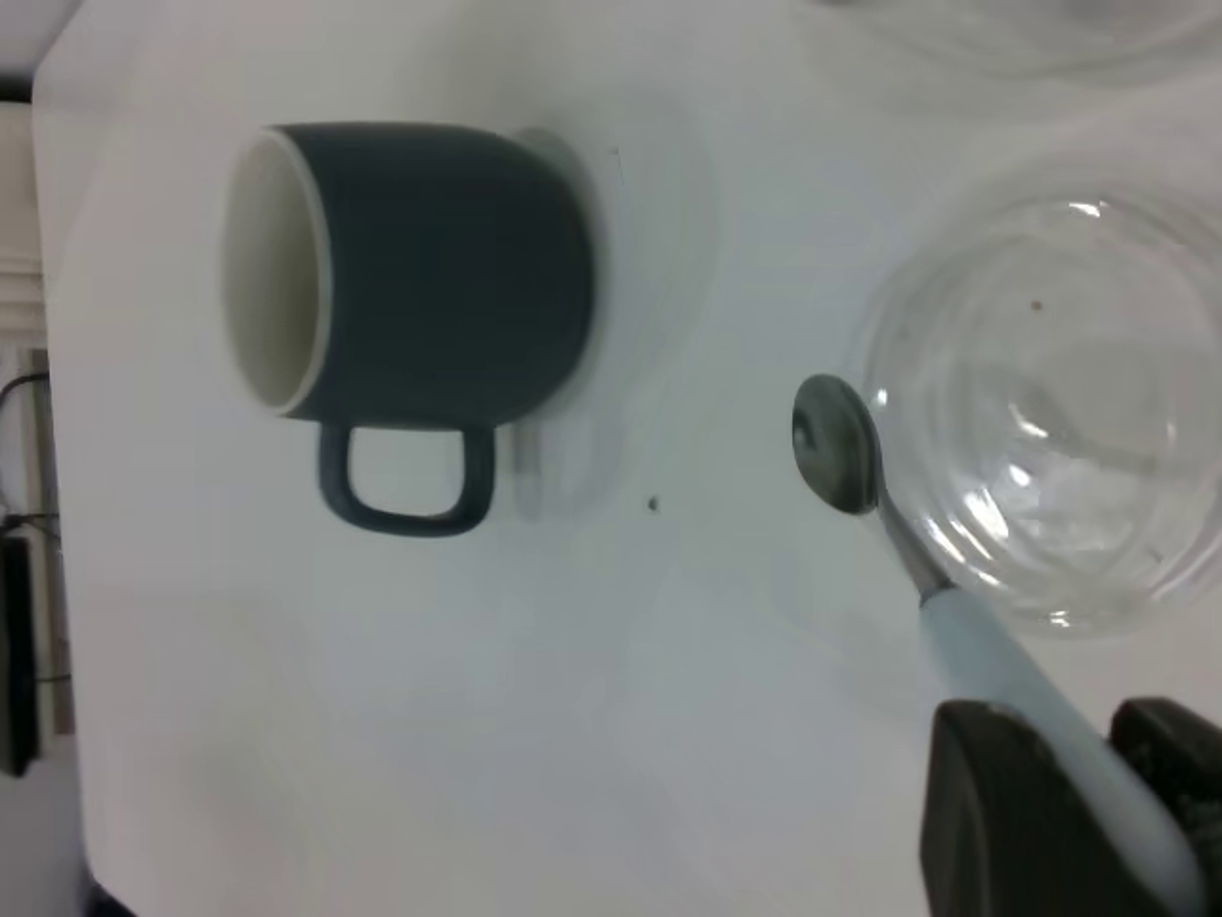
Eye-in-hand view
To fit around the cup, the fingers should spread one hundred five millimetres.
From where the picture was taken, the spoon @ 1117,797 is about one hundred twenty-one millimetres away.
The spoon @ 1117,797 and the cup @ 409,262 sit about two hundred twenty-seven millimetres from each other.
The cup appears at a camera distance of three hundred three millimetres.
